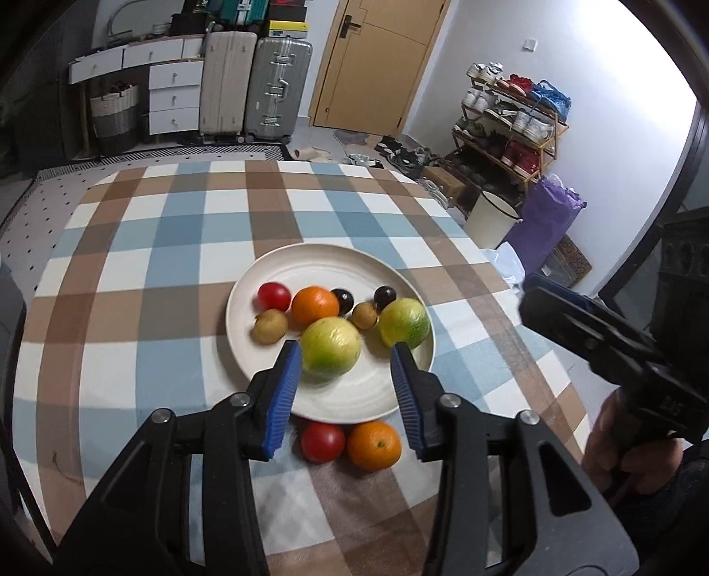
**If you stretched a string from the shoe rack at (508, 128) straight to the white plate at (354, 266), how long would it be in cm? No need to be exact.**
178 cm.

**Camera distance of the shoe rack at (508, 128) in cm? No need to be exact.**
140 cm.

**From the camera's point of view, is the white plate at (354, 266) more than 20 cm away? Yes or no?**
Yes.

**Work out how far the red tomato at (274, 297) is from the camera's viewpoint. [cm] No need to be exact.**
28 cm.

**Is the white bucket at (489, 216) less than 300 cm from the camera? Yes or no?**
Yes.

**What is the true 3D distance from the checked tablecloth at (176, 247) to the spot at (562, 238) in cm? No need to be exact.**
202 cm.

